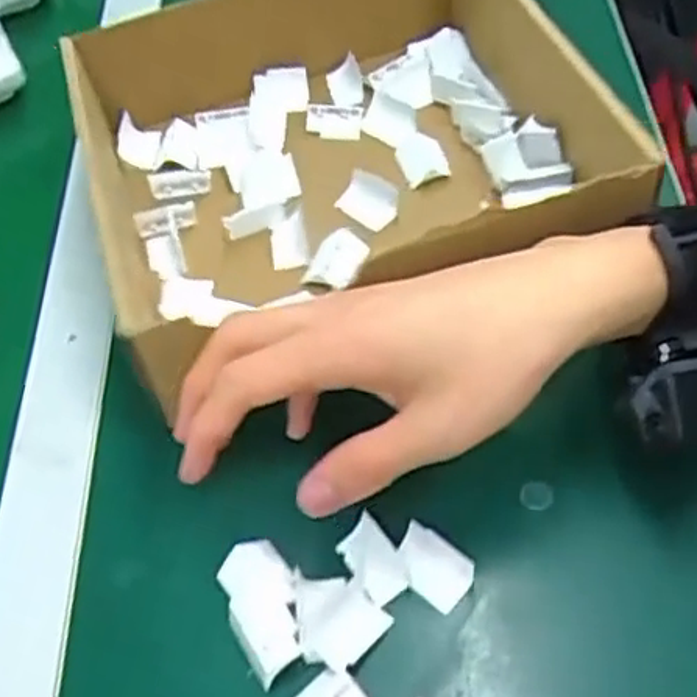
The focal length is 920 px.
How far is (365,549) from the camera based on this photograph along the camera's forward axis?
373 millimetres

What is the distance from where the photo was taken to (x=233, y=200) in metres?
0.509

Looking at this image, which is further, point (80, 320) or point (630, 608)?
point (80, 320)

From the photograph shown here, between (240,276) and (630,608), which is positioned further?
(240,276)

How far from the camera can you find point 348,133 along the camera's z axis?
529mm

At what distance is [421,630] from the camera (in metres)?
0.357

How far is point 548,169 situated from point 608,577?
0.208m

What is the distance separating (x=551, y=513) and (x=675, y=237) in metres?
0.124

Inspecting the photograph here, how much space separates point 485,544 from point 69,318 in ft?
0.782

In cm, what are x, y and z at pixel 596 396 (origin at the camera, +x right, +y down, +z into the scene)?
(10.7, 2.1, 39.6)

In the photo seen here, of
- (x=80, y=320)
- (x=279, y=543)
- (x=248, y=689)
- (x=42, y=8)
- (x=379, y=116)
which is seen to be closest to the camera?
(x=248, y=689)

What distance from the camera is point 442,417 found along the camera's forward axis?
1.096 ft

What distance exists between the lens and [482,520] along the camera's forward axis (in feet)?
1.255

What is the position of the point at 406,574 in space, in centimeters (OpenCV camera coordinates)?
(2.3, 9.1, 36.7)

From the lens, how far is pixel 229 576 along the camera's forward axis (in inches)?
14.72

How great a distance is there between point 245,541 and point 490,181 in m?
0.230

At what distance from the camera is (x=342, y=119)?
1.733 feet

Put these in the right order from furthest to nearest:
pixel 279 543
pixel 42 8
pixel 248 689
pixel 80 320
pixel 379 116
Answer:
pixel 42 8, pixel 379 116, pixel 80 320, pixel 279 543, pixel 248 689

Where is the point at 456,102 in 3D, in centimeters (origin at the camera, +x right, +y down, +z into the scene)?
(5.9, -13.6, 50.8)

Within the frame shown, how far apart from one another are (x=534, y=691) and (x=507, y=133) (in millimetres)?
287

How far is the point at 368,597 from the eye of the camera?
366 mm

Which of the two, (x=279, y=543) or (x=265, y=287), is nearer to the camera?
(x=279, y=543)

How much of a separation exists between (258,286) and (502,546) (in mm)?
185
